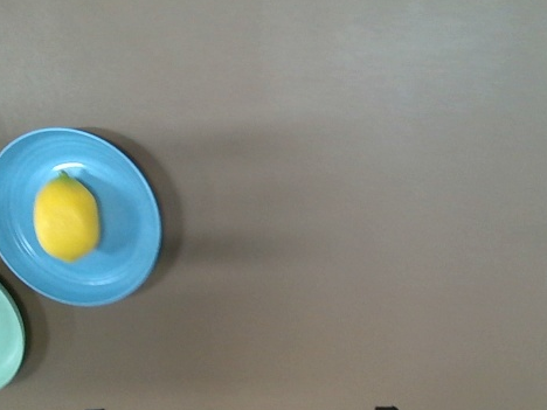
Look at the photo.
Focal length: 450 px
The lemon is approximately 3.1 inches in width.
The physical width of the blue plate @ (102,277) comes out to 7.9 inches.
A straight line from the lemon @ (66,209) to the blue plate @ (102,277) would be 3.9 inches long.
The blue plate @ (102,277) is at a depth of 20.6 inches.
